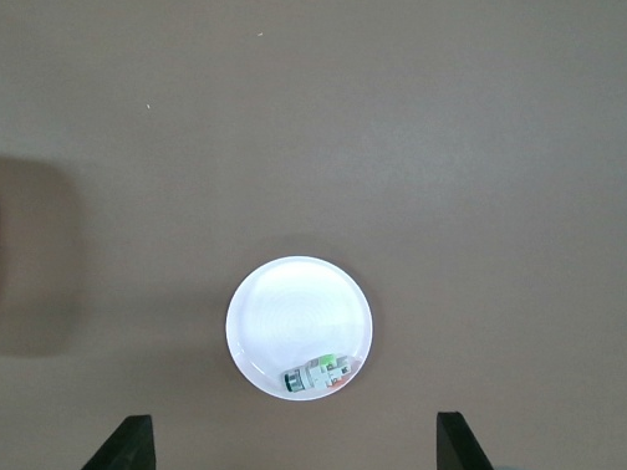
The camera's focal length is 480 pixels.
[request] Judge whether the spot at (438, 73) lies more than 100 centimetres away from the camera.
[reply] No.
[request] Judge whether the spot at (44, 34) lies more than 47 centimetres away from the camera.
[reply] Yes.
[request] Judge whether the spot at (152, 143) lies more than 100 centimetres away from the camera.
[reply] No.
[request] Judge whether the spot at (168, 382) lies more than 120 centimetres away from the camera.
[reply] No.
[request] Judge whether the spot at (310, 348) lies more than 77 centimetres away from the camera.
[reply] No.
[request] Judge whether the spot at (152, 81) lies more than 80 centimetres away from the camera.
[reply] No.
